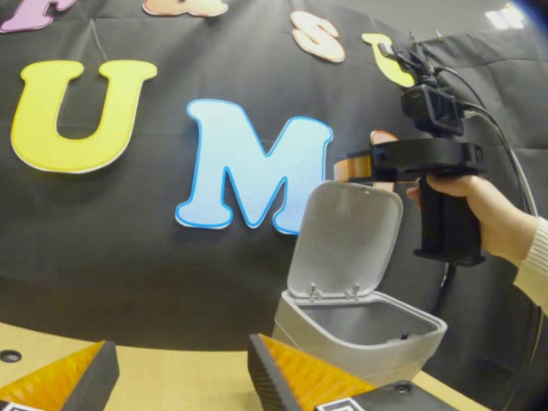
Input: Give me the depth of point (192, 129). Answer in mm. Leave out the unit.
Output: 625
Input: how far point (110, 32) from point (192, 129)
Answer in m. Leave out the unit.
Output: 0.390
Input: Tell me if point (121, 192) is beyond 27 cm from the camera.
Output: Yes.
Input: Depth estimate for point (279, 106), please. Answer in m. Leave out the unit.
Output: 0.714
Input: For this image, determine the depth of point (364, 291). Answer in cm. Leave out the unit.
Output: 52.9
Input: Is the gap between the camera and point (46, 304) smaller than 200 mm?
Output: No.
